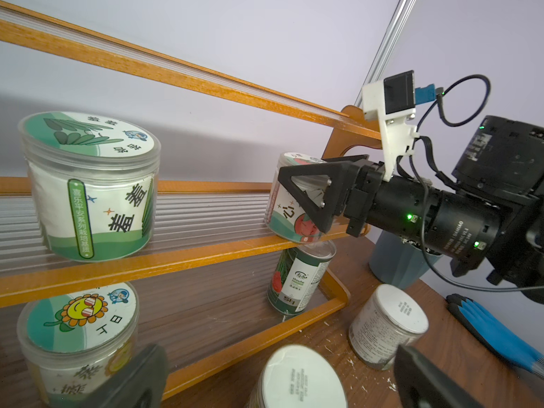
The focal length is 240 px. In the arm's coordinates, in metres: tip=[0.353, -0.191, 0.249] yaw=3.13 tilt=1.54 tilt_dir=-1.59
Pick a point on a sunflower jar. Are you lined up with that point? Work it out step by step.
Sunflower jar: at (76, 329)
Spot straight below the gripper: below the picture
Gap right in the picture ≈ -0.134 m
Gap up in the picture ≈ 0.069 m
Picture right, in the arm's axes = (cos(yaw), sin(yaw)) = (cos(3.13), sin(3.13)) = (-1.000, 0.012)
Picture up, in the arm's axes = (-sin(yaw), cos(yaw)) = (-0.012, -1.000)
Move = gap right · picture right + gap up · picture up = -0.134 · (-1.000, 0.012) + 0.069 · (-0.012, -1.000) = (0.133, -0.071) m
New position = tip + move = (0.353, -0.191) + (0.133, -0.071) = (0.486, -0.262) m
Distance to move = √(0.133² + (-0.071)²) = 0.151 m
Lined up (within 0.02 m)? 0.151 ≥ 0.02, so no
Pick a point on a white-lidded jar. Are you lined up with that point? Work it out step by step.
White-lidded jar: at (92, 157)
Spot straight below the gripper: below the picture
Gap right in the picture ≈ -0.126 m
Gap up in the picture ≈ 0.091 m
Picture right, in the arm's axes = (cos(yaw), sin(yaw)) = (cos(3.13), sin(3.13)) = (-1.000, 0.012)
Picture up, in the arm's axes = (-sin(yaw), cos(yaw)) = (-0.012, -1.000)
Move = gap right · picture right + gap up · picture up = -0.126 · (-1.000, 0.012) + 0.091 · (-0.012, -1.000) = (0.125, -0.093) m
New position = tip + move = (0.353, -0.191) + (0.125, -0.093) = (0.478, -0.284) m
Distance to move = √(0.125² + (-0.093)²) = 0.156 m
Lined up (within 0.02 m)? 0.156 ≥ 0.02, so no
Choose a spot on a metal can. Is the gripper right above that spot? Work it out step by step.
Metal can: at (303, 263)
Spot straight below the gripper: below the picture
Gap right in the picture ≈ 0.074 m
Gap up in the picture ≈ 0.203 m
Picture right, in the arm's axes = (cos(yaw), sin(yaw)) = (cos(3.13), sin(3.13)) = (-1.000, 0.012)
Picture up, in the arm's axes = (-sin(yaw), cos(yaw)) = (-0.012, -1.000)
Move = gap right · picture right + gap up · picture up = 0.074 · (-1.000, 0.012) + 0.203 · (-0.012, -1.000) = (-0.076, -0.202) m
New position = tip + move = (0.353, -0.191) + (-0.076, -0.202) = (0.277, -0.393) m
Distance to move = √((-0.076)² + (-0.202)²) = 0.216 m
Lined up (within 0.02 m)? 0.216 ≥ 0.02, so no
